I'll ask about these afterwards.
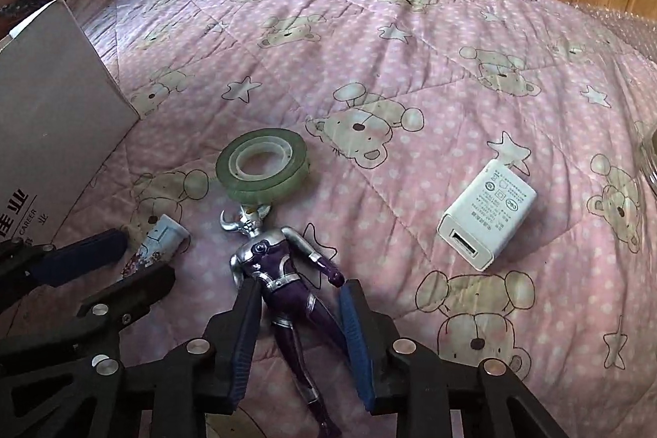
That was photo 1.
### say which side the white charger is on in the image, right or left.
right

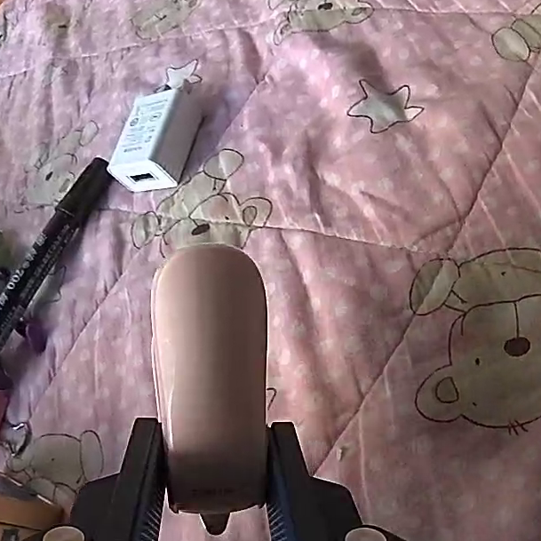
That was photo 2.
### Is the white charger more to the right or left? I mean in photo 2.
left

